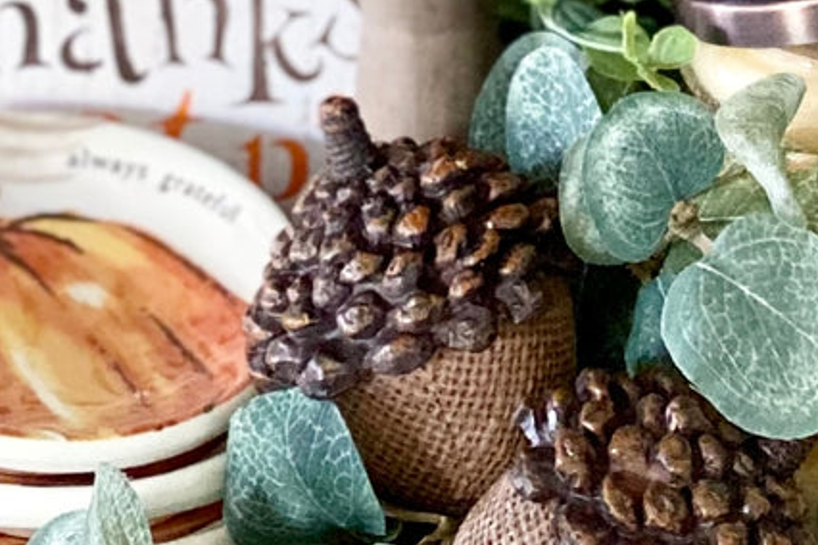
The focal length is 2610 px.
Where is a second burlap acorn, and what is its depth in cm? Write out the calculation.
Position in the image: (419, 306)
Edges: (350, 102), (461, 513)
Size in the image = √((461 - 350)² + (513 - 102)²) = 426 px
Actual size ≈ 9.7 cm
Depth = focal length × actual size / size in the image = 2610 × 9.7 / 426 = 59.4 cm
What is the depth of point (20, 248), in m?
0.707
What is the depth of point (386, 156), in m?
0.604
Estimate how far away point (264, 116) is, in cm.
76.3
